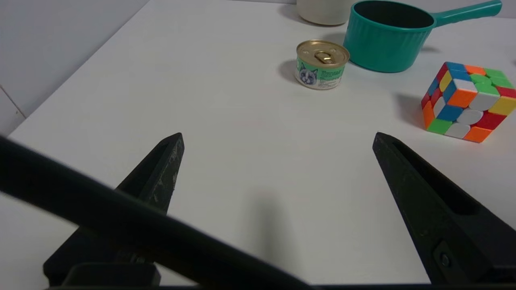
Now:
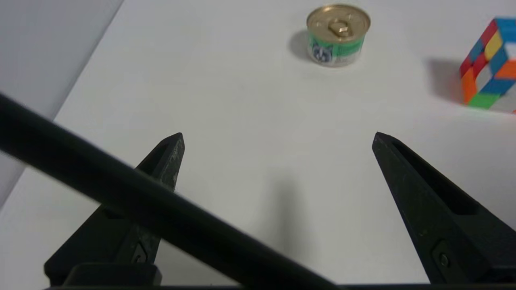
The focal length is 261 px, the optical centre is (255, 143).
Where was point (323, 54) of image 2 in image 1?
[309, 76]
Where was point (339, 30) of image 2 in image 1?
[324, 58]
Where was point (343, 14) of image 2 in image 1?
[327, 48]
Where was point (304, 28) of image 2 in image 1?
[293, 57]
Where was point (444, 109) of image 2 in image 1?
[410, 131]
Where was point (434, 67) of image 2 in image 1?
[401, 100]
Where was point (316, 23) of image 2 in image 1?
[304, 51]
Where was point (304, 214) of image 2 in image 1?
[286, 204]
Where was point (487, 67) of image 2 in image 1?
[442, 97]
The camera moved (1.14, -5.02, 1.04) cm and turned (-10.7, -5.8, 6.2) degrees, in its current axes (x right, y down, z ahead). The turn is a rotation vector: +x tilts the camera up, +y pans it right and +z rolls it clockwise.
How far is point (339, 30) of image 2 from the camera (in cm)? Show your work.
Match in image 1: (324, 58)
Lens distortion: small
Corrected for the turn = (324, 58) rotated by (10.7, 5.8, -6.2) degrees = (347, -14)
Disparity in y = -14 - 30 = -44 px
Pixels from centre = -14 - 143 = -157 px
Depth = (focal length · move down - pixels from centre · move ahead) / disparity = (261 · (-5.02) - (-157) · 1.04) / (-44) = (-1310.22 - (-163.28)) / (-44) = -1146.94 / (-44) = 26.1 cm
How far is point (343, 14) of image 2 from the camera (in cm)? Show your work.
Match in image 1: (327, 48)
Lens distortion: small
Corrected for the turn = (327, 48) rotated by (10.7, 5.8, -6.2) degrees = (350, -27)
Disparity in y = -27 - 14 = -41 px
Pixels from centre = -27 - 143 = -170 px
Depth = (focal length · move down - pixels from centre · move ahead) / disparity = (261 · (-5.02) - (-170) · 1.04) / (-41) = (-1310.22 - (-176.8)) / (-41) = -1133.42 / (-41) = 27.6 cm
